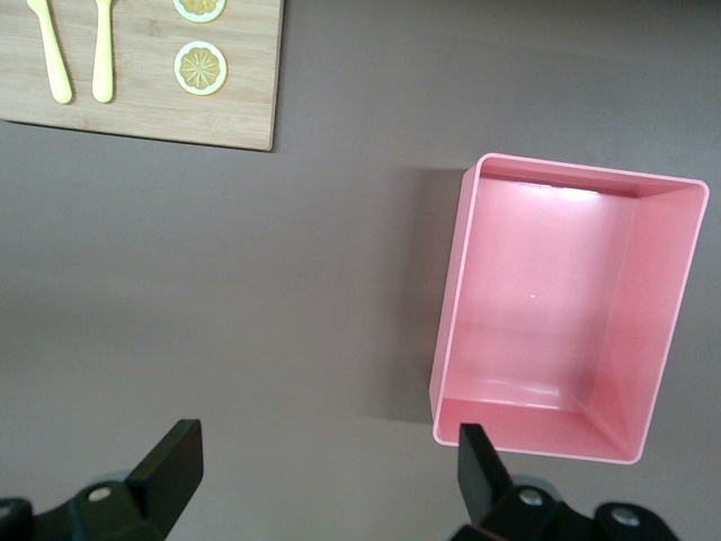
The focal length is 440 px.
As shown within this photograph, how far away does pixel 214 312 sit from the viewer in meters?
0.564

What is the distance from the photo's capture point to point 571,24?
502 mm

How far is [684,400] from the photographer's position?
582 millimetres

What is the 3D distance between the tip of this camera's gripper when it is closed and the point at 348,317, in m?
0.401

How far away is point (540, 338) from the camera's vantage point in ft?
1.862

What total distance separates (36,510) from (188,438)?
2.261 ft

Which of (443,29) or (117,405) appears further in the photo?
(117,405)

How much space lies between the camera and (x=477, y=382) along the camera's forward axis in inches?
22.78

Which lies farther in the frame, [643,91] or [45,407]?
[45,407]

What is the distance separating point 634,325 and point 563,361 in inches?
3.86

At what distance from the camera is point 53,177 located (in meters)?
0.534

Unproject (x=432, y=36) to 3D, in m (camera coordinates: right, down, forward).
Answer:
(0.080, -0.275, 0.505)

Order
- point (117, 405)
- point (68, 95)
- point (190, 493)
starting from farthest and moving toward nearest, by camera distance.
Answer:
point (117, 405) → point (68, 95) → point (190, 493)

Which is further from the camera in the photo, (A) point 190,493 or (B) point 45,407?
(B) point 45,407

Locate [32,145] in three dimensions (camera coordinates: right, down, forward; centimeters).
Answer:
(-40.5, -15.5, 52.8)

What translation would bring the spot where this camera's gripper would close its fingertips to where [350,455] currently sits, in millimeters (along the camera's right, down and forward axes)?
(-6, 193, 435)

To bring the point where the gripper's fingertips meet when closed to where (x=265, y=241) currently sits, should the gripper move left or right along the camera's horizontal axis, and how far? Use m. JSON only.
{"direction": "left", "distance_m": 0.112}

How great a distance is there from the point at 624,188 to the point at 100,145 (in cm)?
63.4

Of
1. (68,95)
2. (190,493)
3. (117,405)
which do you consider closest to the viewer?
(190,493)

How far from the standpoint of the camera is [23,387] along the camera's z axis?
58.2cm

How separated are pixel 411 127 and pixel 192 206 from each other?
0.940 feet

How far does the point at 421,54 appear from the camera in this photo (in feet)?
1.668

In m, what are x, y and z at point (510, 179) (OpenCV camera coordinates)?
(0.181, -0.113, 0.532)

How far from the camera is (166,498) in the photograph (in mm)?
121

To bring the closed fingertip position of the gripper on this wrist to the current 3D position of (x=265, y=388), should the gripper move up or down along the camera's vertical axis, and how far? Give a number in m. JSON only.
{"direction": "down", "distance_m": 0.095}

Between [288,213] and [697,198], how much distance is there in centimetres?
44.7

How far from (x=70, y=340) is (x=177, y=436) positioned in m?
0.549
